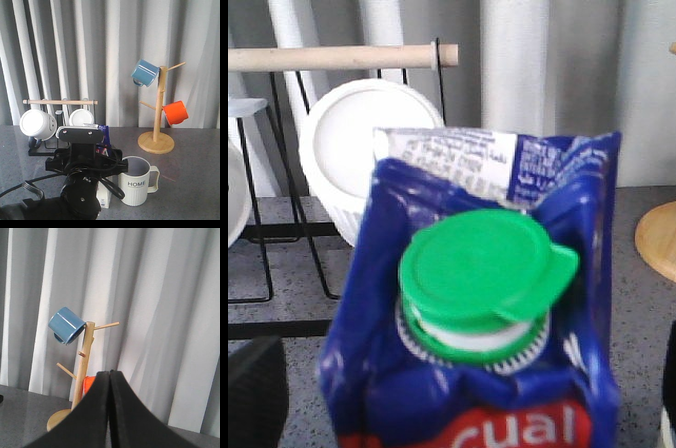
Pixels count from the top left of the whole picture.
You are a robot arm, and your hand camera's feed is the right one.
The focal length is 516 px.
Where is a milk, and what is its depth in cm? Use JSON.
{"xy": [469, 422], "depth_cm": 8.3}
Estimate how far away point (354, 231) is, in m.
0.270
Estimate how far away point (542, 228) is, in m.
0.100
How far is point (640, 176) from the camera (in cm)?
53.3
